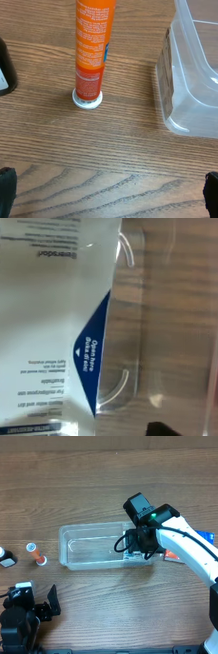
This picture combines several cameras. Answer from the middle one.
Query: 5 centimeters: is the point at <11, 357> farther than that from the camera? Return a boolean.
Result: True
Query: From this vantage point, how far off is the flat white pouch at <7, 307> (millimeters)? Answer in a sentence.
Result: From where the picture was taken, the flat white pouch at <7, 307> is about 110 millimeters away.
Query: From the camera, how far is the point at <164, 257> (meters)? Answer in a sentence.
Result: The point at <164, 257> sits 0.162 meters from the camera.
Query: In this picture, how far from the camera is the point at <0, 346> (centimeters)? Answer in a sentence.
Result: The distance between the lens and the point at <0, 346> is 11.2 centimeters.
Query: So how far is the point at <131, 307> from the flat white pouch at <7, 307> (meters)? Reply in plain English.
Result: Straight-line distance, the point at <131, 307> to the flat white pouch at <7, 307>: 0.075 meters.
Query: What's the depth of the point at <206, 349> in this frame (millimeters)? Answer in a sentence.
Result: The estimated depth of the point at <206, 349> from the camera is 181 millimeters.
